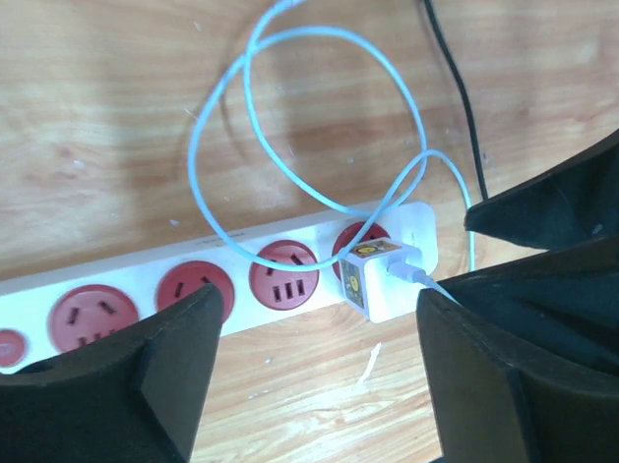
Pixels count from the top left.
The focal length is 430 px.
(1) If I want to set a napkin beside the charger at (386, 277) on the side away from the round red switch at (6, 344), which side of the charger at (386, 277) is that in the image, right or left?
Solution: Right.
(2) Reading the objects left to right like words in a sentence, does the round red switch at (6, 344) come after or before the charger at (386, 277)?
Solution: Before.
